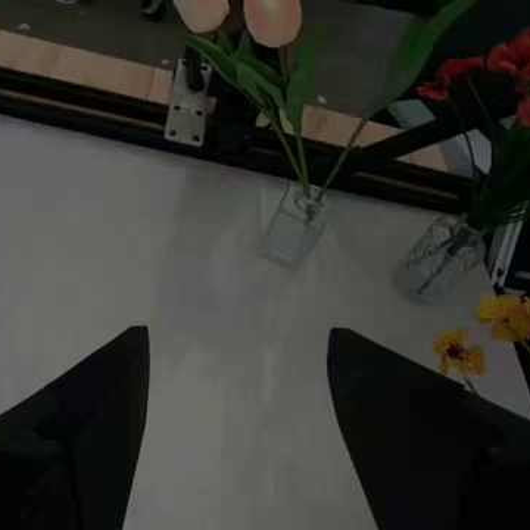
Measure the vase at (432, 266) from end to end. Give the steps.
True size ≈ 11.0 cm
Edges: (404, 295), (472, 227)
Size in pixels = sqrt((472 - 404)^2 + (295 - 227)^2) = 96 px
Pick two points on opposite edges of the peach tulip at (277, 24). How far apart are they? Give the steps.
True size ≈ 3.3 cm
Edges: (246, 24), (301, 24)
Size in pixels = 301 - 246 = 55 px
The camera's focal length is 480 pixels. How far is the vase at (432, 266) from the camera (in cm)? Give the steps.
Distance from the camera = focal length * true size / size in pixels = 480 * 11.0 / 96 = 55.0 cm
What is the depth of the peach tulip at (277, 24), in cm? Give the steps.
Distance from the camera = focal length * true size / size in pixels = 480 * 3.3 / 55 = 28.8 cm
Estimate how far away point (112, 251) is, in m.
0.512
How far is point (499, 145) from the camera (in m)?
0.422
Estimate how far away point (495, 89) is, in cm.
39.1
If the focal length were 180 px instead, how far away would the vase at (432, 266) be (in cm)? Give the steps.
Distance from the camera = focal length * true size / size in pixels = 180 * 11.0 / 96 = 20.6 cm
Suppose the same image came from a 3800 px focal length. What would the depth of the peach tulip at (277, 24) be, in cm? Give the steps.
Distance from the camera = focal length * true size / size in pixels = 3800 * 3.3 / 55 = 228.0 cm
